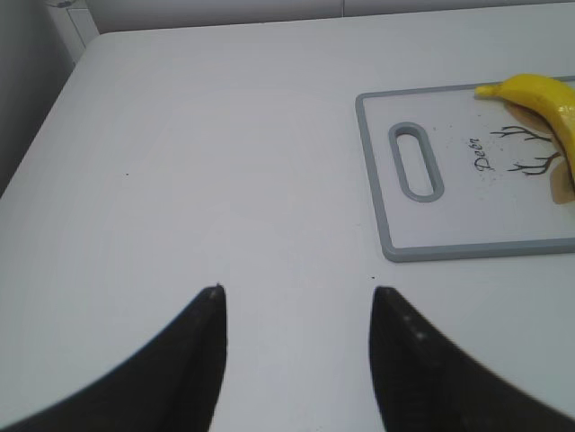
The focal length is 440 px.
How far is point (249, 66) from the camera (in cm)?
59.3
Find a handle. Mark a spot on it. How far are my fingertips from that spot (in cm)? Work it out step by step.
Where the fingertips would meet: at (297, 322), depth ≈ 12.0 cm
Handle: at (404, 128), depth ≈ 48.1 cm
Ahead = object depth - fingertip depth = 48.1 - 12.0 = 36.1 cm
Right of the fingertips ≈ 12.3 cm
Down from the fingertips ≈ -11.4 cm
Distance = √(ahead² + right² + down²) = √(36.1² + 12.3² + (-11.4)²) = 39.8 cm
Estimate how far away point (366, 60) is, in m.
0.58
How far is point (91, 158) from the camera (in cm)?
50.1
